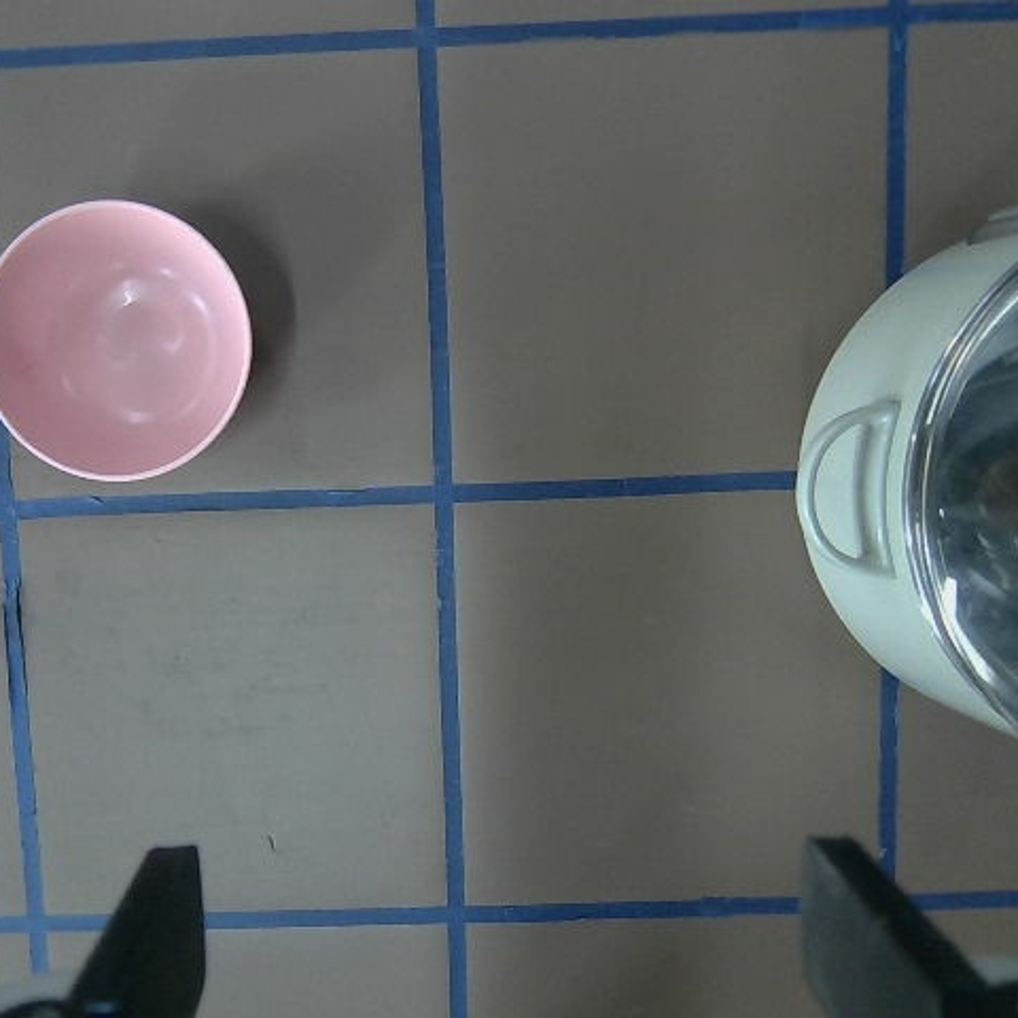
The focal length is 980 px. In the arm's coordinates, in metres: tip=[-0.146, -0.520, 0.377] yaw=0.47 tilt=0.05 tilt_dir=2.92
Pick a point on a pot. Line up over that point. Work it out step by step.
Pot: pixel (866, 512)
Spot straight below the gripper: (465, 564)
Error right in the image ≈ 0.167 m
Error up in the image ≈ 0.036 m
Image right, in the arm's axes = (cos(yaw), sin(yaw)) = (cos(0.47), sin(0.47)) = (0.892, 0.453)
Image up, in the arm's axes = (-sin(yaw), cos(yaw)) = (-0.453, 0.892)
Move = error right · image right + error up · image up = 0.167 · (0.892, 0.453) + 0.036 · (-0.453, 0.892) = (0.133, 0.108) m
New position = tip + move = (-0.146, -0.520) + (0.133, 0.108) = (-0.013, -0.412) m
Length of the move = √(0.133² + 0.108²) = 0.171 m
Lined up before moving (within 0.02 m)? 0.171 ≥ 0.02, so no
